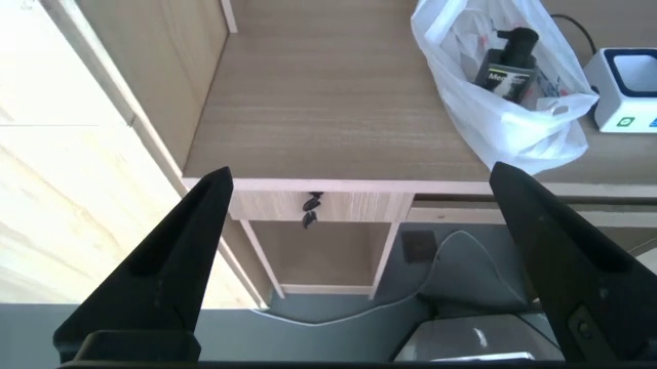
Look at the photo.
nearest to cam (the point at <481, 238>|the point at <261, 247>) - The point at <261, 247>
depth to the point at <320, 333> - 99.8 centimetres
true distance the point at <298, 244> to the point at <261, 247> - 30.7 centimetres
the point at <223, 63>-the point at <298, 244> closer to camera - The point at <223, 63>
